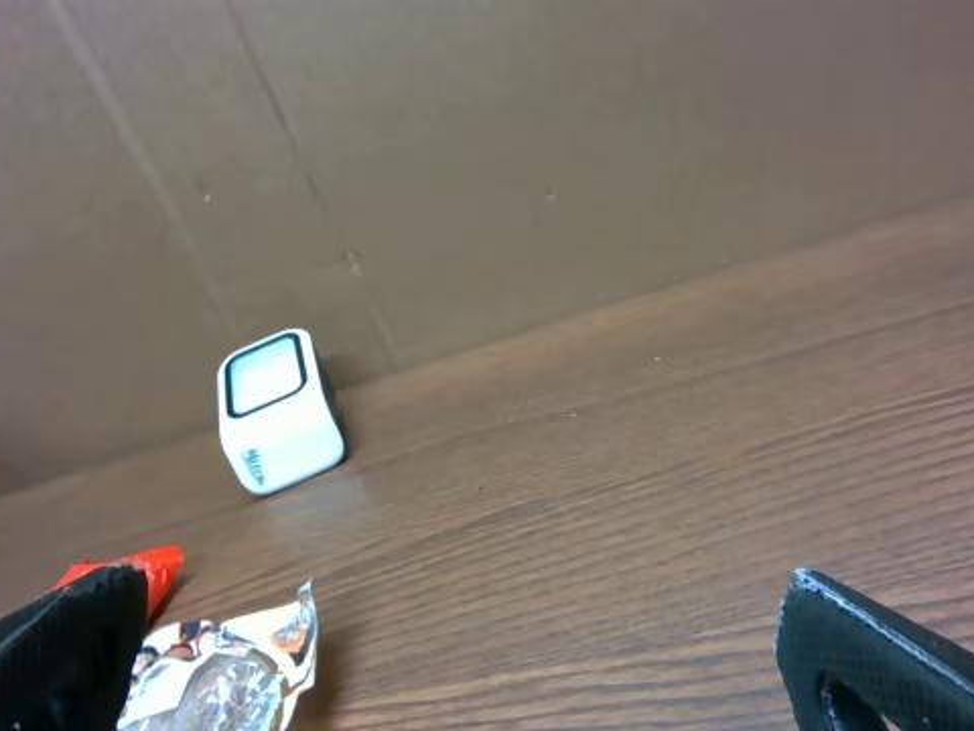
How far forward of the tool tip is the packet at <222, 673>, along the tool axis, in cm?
15.0 centimeters
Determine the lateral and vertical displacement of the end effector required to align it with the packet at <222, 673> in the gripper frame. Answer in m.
Left: 0.113 meters and down: 0.194 meters
